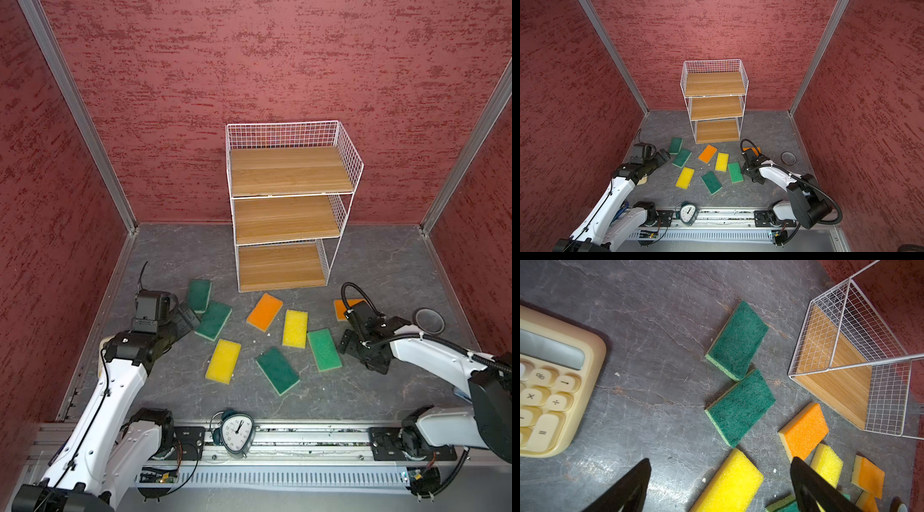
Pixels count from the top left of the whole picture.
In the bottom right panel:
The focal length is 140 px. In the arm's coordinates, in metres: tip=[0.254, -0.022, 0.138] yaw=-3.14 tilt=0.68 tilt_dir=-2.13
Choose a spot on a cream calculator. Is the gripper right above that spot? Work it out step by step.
Cream calculator: pixel (552, 382)
Spot straight below the gripper: (684, 429)
Offset right in the image ≈ -0.137 m
Offset up in the image ≈ 0.058 m
Image right, in the arm's axes = (cos(yaw), sin(yaw)) = (cos(-3.14), sin(-3.14)) = (-1.000, -0.002)
Image up, in the arm's axes = (-sin(yaw), cos(yaw)) = (0.002, -1.000)
Move = offset right × image right + offset up × image up = -0.137 × (-1.000, -0.002) + 0.058 × (0.002, -1.000) = (0.137, -0.058) m
New position = tip + move = (0.254, -0.022) + (0.137, -0.058) = (0.391, -0.080) m
Distance to move = √(0.137² + (-0.058)²) = 0.149 m
Lined up (within 0.02 m)? 0.149 ≥ 0.02, so no
